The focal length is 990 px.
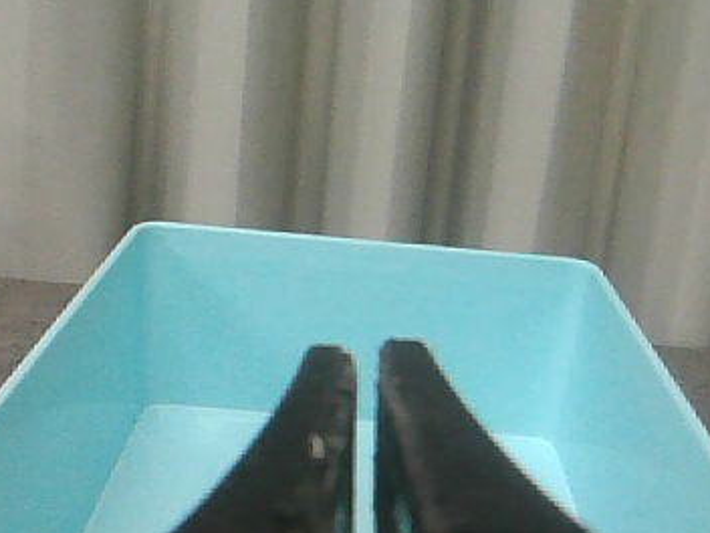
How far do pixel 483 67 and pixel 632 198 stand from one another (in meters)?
0.143

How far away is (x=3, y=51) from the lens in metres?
0.657

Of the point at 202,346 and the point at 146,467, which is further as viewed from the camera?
the point at 202,346

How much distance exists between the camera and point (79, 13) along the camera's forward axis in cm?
64.1

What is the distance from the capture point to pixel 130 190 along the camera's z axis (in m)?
0.699

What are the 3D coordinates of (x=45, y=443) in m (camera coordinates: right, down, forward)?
(-0.112, 0.063, 0.368)

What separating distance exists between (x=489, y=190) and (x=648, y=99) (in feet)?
0.415

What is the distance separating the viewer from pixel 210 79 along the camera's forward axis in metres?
0.661

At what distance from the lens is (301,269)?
0.509 metres

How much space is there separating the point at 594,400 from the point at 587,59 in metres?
0.278

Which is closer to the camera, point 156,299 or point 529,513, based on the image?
point 529,513

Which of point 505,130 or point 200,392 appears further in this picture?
point 505,130

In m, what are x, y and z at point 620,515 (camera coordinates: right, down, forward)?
(0.107, 0.100, 0.413)

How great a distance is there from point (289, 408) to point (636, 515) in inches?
13.03

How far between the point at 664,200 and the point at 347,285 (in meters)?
0.283

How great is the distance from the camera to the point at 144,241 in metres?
0.504

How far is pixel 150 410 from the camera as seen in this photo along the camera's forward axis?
20.75 inches

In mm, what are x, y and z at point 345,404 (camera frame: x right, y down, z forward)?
(-1, 13, 98)

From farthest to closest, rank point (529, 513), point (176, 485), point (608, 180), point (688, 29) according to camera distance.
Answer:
point (608, 180) > point (688, 29) > point (176, 485) > point (529, 513)

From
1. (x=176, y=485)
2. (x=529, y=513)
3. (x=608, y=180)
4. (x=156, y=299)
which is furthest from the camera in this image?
(x=608, y=180)

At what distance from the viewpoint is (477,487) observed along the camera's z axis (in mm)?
82

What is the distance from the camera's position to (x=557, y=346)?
1.702ft

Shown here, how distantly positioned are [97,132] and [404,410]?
2.002 feet
